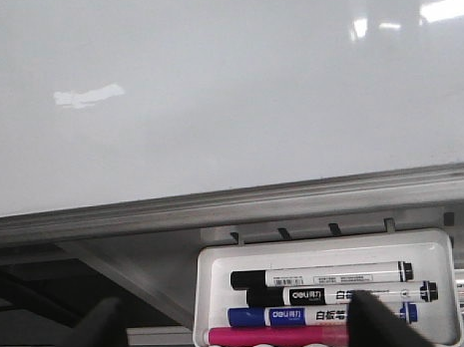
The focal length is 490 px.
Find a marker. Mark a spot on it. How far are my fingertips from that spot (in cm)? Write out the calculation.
Where the fingertips would meet: at (237, 330), depth ≈ 11.7 cm
Marker: at (386, 272), depth ≈ 36.9 cm
Ahead = object depth - fingertip depth = 36.9 - 11.7 = 25.2 cm
Right of the fingertips ≈ 11.4 cm
Down from the fingertips ≈ 2.4 cm
Distance = sqrt(ahead^2 + right^2 + down^2) = sqrt(25.2^2 + 11.4^2 + 2.4^2) = 27.8 cm
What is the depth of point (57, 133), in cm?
27.8
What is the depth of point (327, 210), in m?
0.245
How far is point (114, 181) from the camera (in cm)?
28.0
